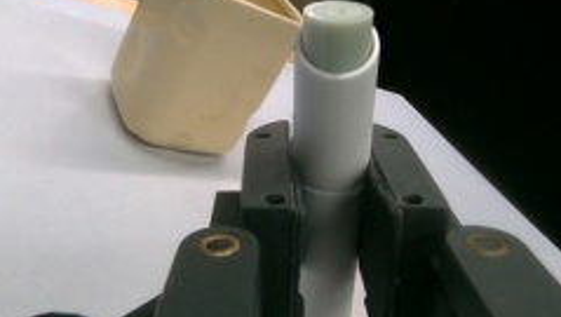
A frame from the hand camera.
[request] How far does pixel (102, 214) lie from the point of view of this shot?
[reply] 25.4 centimeters
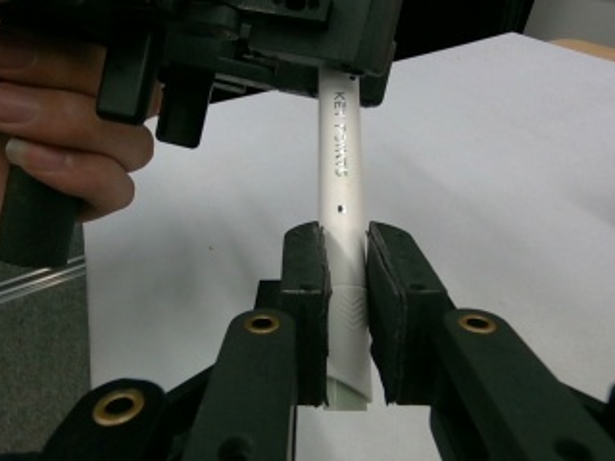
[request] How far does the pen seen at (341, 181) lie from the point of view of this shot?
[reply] 9.7 centimeters
